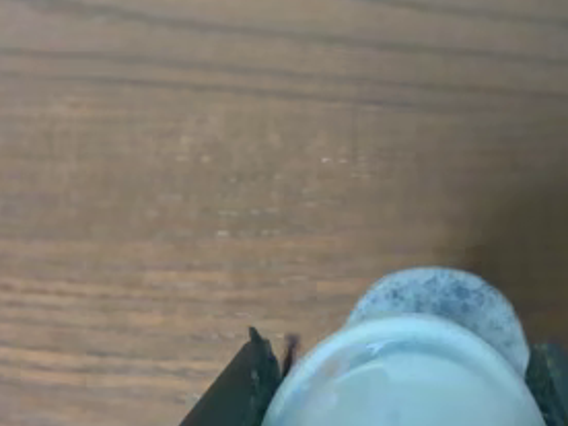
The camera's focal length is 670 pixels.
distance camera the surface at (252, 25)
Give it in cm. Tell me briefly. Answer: About 29 cm from the camera.
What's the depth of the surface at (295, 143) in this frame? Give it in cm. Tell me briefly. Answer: About 27 cm from the camera.
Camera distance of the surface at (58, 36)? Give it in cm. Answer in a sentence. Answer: The depth is 31 cm.
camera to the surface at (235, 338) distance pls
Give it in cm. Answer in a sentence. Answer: It's 25 cm away.
